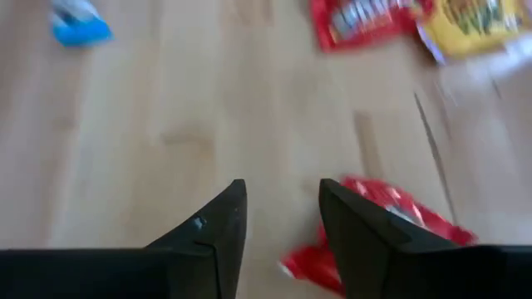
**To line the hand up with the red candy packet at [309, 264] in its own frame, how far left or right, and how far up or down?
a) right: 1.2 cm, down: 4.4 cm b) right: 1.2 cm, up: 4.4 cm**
a)

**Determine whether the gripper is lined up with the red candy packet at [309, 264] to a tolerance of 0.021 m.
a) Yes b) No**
b)

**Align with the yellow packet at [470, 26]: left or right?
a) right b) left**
a)

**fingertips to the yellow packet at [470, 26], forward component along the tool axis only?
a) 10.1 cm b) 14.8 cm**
a)

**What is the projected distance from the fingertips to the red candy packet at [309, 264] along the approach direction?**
0.8 cm

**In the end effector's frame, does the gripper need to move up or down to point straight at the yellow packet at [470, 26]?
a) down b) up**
b)

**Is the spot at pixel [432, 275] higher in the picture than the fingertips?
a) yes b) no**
b)

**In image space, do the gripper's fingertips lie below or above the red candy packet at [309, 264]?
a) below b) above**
b)

